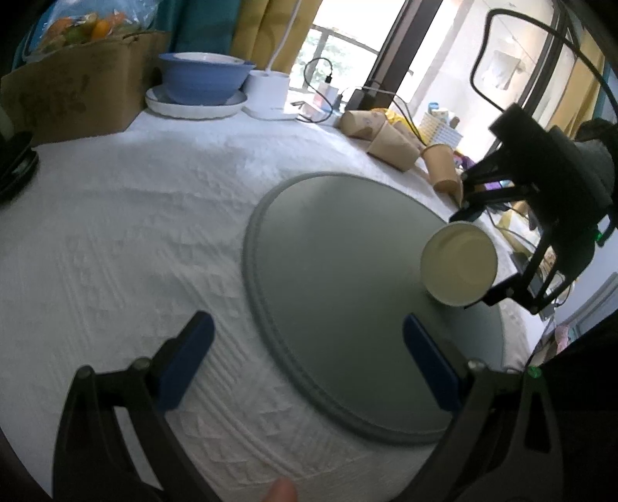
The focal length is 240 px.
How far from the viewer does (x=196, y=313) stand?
0.329 ft

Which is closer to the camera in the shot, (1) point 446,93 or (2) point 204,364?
(2) point 204,364

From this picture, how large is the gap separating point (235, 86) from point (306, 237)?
0.288 m

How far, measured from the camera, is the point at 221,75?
24.8 cm

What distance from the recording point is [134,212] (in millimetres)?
146

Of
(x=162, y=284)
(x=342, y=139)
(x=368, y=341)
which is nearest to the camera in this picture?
(x=162, y=284)

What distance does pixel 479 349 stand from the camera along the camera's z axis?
6.78 inches

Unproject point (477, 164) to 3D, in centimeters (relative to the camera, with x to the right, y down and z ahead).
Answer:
(15.8, -8.0, 16.6)

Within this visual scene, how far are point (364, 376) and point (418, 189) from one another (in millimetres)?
347

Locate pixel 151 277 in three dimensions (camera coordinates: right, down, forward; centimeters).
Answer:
(-9.6, 1.6, 12.4)

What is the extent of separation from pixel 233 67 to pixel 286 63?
0.173m

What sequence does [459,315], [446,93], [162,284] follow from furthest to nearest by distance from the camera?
[446,93], [459,315], [162,284]

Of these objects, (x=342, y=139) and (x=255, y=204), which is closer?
(x=255, y=204)

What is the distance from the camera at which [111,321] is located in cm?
9.5

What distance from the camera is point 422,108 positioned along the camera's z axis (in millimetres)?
2029

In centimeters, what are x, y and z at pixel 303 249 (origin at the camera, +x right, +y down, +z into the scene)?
(-0.2, -0.1, 18.2)

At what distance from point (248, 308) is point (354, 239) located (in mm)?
118

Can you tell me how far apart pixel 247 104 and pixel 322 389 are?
1.421 feet

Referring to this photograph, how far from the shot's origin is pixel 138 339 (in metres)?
0.098

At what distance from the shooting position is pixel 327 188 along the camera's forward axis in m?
0.256

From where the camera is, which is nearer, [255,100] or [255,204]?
[255,204]

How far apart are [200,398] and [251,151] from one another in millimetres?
258

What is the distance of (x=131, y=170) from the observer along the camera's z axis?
0.564 feet
